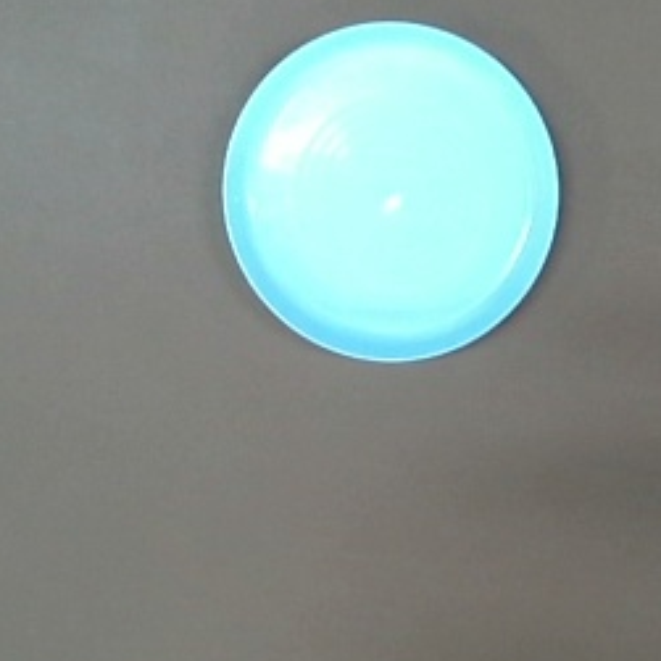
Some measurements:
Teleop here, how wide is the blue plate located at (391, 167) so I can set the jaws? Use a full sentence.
The real width of the blue plate located at (391, 167) is roughly 18.6 cm.
